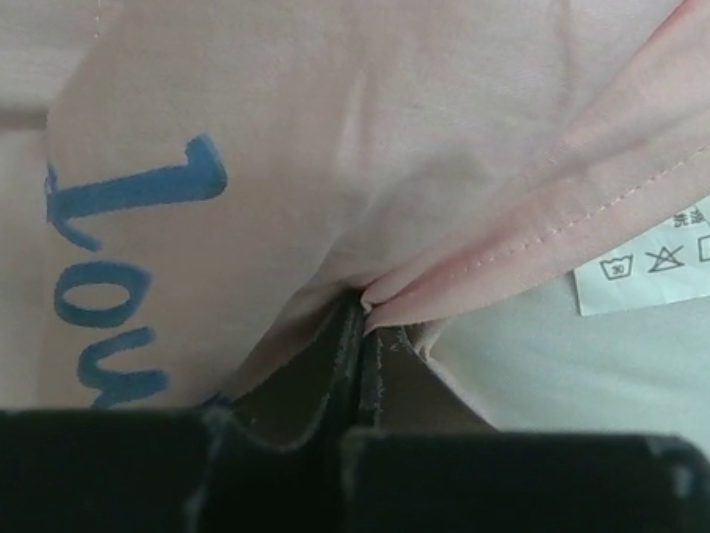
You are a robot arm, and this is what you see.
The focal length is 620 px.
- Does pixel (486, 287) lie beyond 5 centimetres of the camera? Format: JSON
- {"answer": true}
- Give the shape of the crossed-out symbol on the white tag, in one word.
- Triangle
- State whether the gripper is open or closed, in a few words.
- Closed on the edge
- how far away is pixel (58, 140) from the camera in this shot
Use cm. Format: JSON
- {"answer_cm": 12.2}
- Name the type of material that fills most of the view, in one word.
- Fabric
